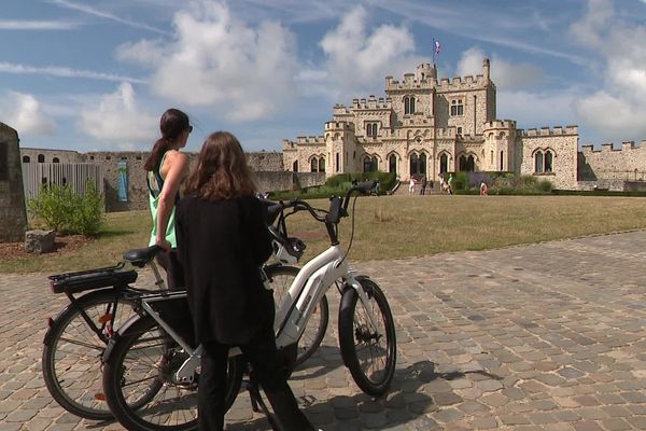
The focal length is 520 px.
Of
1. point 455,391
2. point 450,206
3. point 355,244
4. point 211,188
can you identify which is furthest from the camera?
point 450,206

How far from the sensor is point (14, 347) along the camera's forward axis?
4898mm

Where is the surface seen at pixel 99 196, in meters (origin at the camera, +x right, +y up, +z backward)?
(-6.07, 0.51, -14.02)

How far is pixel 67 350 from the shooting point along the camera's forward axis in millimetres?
3293

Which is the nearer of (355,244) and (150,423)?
(150,423)

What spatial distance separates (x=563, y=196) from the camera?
101 feet

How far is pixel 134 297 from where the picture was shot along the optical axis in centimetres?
307

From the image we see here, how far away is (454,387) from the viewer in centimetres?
380

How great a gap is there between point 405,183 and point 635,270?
4185 centimetres

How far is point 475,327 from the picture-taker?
17.3ft

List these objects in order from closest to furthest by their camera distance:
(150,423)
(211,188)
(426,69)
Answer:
(211,188) < (150,423) < (426,69)

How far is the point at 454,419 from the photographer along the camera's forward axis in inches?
130

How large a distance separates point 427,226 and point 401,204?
885 cm

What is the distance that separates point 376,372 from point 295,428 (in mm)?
1047

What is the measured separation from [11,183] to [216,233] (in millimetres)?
11586

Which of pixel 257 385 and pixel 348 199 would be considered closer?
pixel 257 385

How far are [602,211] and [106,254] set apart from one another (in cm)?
1682

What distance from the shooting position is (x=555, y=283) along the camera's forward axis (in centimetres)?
725

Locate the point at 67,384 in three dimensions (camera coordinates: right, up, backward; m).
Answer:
(-1.74, -1.15, -3.52)

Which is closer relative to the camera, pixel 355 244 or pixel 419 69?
pixel 355 244

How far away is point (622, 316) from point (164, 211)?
4832mm

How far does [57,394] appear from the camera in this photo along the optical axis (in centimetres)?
324

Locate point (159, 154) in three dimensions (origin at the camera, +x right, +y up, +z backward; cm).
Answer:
(-113, 42, -356)
